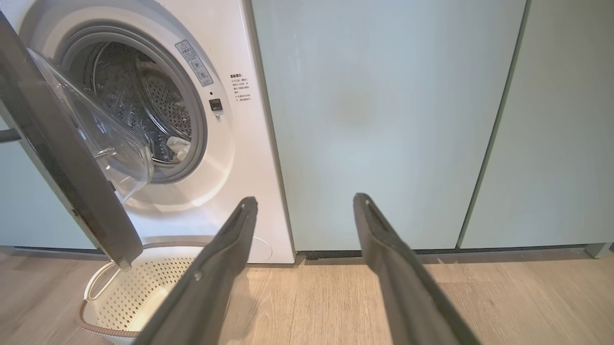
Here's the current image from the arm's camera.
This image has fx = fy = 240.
Operator: Compared with the surface at column 252, row 114, is the surface at column 509, row 237 farther from the camera?
Robot: Yes
Operator: Where along the depth axis is the surface at column 293, row 184, counting from the camera? In centimetres, please.
Robot: Approximately 50.9 cm
Operator: distance camera the surface at column 486, row 225
In centimetres, please.
Robot: Approximately 53.4 cm
Operator: What distance is the surface at column 281, row 294 from the camera at? In centimetres, please.
Robot: Approximately 60.6 cm
